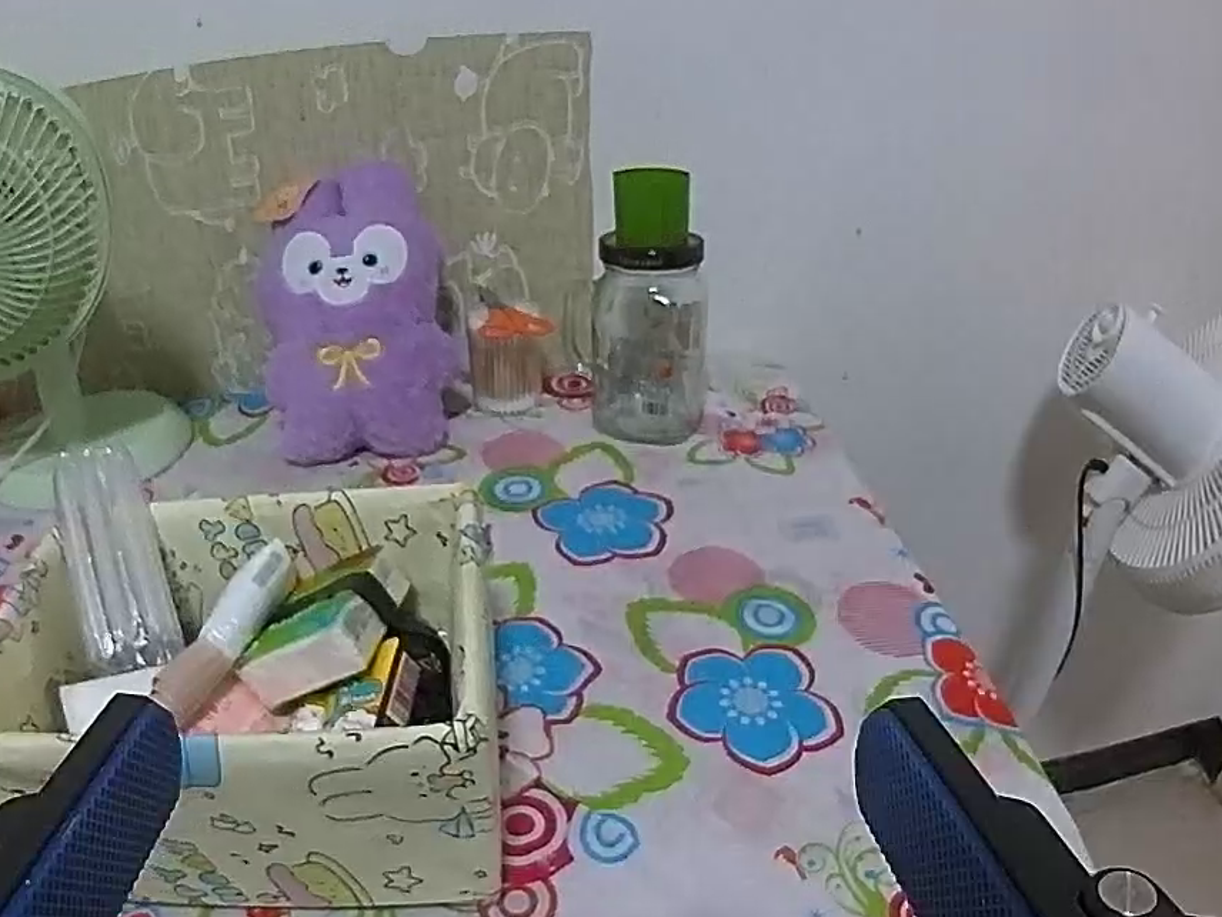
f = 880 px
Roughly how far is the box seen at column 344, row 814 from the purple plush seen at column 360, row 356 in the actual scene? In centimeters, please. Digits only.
37.9
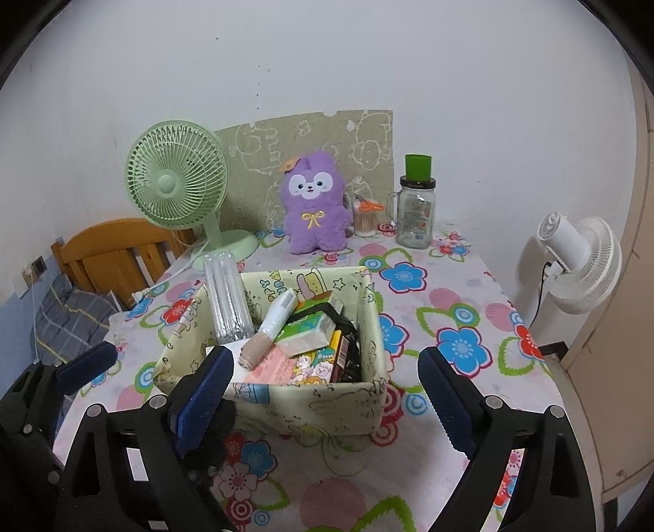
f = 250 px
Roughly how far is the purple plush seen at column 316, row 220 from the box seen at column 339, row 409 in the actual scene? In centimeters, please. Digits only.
37.7
